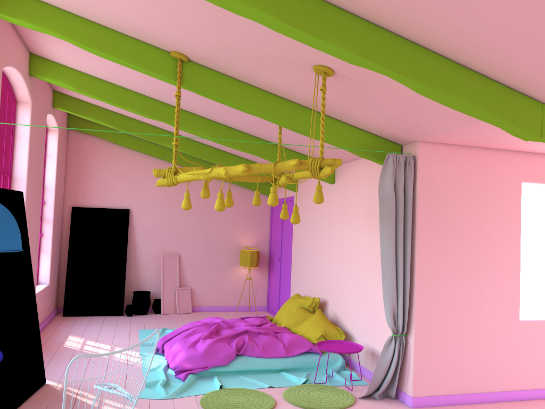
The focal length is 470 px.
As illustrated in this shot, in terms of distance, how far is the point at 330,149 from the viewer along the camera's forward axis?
6654mm

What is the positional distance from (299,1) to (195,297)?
8.31 m

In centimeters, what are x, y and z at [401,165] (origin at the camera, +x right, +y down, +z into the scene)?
(144, -49, 526)

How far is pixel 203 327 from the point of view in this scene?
6938 millimetres

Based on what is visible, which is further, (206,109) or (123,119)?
(123,119)

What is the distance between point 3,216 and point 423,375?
14.6ft

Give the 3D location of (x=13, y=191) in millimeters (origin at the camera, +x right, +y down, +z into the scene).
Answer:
(-2876, -205, 5231)

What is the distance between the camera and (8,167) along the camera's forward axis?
6445 millimetres

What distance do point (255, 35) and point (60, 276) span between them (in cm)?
772

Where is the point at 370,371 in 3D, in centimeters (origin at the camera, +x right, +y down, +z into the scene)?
(126, 208, 607)

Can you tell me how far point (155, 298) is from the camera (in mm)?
10266

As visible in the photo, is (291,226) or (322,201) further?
(291,226)

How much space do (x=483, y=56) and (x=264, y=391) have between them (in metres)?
4.17

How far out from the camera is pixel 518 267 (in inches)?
220

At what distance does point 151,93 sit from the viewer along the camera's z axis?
6.55m

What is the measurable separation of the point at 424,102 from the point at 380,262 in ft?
7.77

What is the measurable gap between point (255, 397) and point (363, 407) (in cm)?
118

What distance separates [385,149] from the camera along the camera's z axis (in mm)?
5524

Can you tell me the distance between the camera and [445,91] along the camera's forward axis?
11.2 ft

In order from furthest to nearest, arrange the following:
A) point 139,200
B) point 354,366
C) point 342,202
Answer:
point 139,200
point 342,202
point 354,366

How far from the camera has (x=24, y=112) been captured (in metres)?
6.61

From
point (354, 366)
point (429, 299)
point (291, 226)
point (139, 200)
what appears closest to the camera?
point (429, 299)

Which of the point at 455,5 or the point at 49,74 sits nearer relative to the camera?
the point at 455,5
